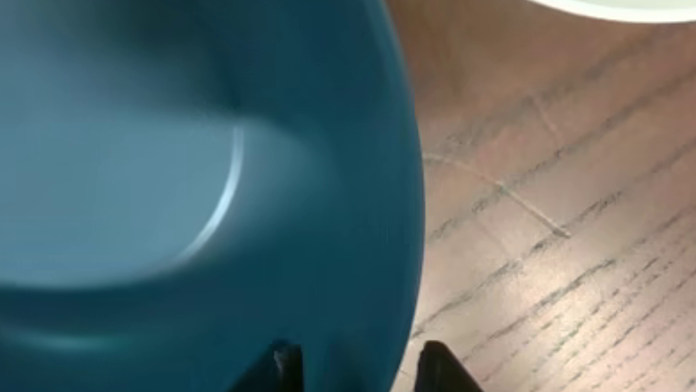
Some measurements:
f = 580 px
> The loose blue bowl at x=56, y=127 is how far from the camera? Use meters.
Approximately 0.138 m
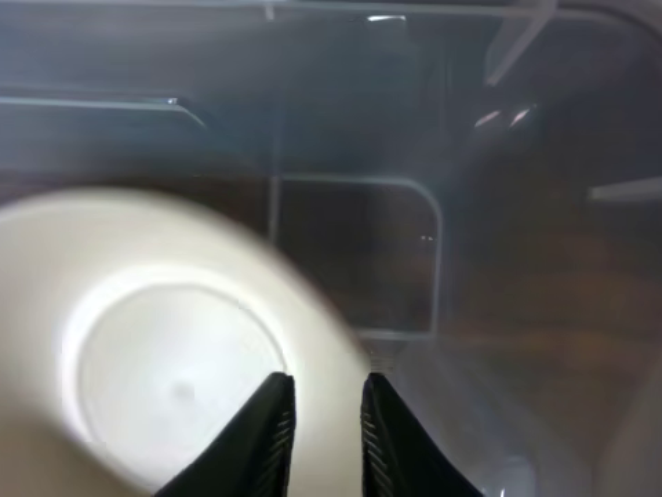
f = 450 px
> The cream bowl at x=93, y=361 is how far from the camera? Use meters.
Approximately 0.168 m
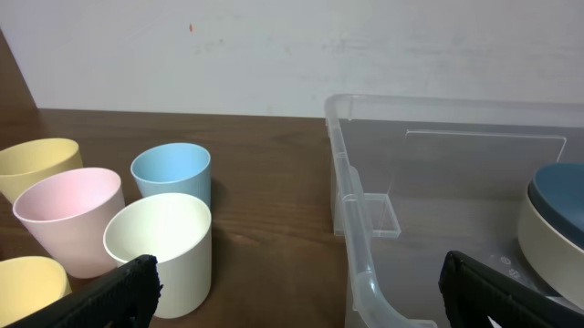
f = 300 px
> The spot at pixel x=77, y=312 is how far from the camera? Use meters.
Approximately 0.061 m
